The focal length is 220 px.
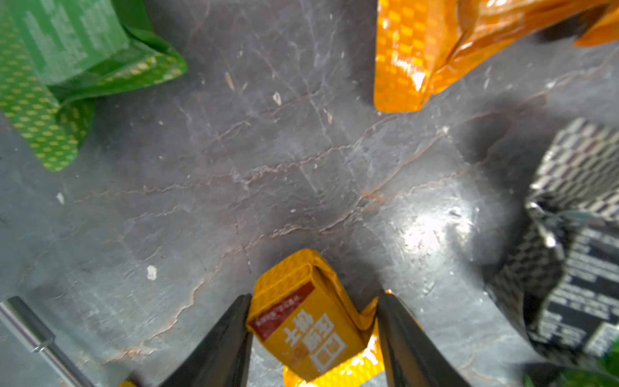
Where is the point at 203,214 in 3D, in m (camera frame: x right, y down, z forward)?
(-0.052, 0.012, 0.104)

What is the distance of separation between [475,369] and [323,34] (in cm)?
15.5

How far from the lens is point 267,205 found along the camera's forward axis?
0.10 m

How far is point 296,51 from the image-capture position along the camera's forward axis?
0.09 meters

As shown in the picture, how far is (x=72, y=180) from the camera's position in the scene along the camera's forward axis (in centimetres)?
10.9

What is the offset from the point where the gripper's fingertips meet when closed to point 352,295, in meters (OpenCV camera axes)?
(0.019, -0.002, 0.007)

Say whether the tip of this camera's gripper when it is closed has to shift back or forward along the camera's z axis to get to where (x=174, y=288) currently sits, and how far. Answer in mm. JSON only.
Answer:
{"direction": "forward", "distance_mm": 19}

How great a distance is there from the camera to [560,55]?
0.248 feet

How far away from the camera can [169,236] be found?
0.356ft

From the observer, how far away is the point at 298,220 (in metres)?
0.10

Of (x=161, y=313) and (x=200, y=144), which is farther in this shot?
(x=161, y=313)

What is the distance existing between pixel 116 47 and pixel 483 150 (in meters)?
0.14

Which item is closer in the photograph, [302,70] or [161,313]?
[302,70]

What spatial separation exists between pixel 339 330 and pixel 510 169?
89 millimetres

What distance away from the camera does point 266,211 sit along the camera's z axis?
100mm

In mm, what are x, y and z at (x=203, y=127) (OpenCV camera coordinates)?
(-48, -25, 96)

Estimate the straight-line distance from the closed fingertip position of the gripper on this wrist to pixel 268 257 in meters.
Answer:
0.03

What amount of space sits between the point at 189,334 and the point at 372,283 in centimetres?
10.3

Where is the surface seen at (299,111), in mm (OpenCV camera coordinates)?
(-5, -29, 90)

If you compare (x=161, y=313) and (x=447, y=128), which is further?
(x=161, y=313)

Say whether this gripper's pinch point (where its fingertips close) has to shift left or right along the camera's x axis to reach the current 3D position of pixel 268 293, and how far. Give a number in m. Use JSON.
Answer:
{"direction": "left", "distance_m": 0.018}

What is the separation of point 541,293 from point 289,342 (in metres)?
0.09

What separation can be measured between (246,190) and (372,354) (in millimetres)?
94

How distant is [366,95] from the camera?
85 mm

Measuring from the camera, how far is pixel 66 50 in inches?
3.08
